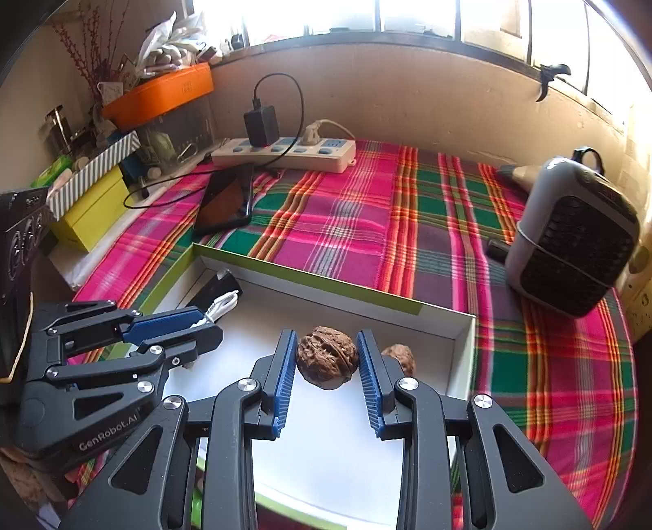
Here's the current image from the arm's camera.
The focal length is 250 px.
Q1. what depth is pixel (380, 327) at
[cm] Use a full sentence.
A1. The distance between the lens and pixel (380, 327) is 18.0 cm.

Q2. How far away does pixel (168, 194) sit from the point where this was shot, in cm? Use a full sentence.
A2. In camera coordinates, pixel (168, 194) has a depth of 36.5 cm.

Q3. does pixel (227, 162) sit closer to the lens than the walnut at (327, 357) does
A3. No.

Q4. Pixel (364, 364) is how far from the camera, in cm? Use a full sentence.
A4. The estimated depth of pixel (364, 364) from the camera is 9.9 cm.

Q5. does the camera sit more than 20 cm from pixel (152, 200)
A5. Yes.

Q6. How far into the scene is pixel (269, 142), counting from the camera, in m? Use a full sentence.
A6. Measured from the camera, pixel (269, 142) is 0.371 m away.

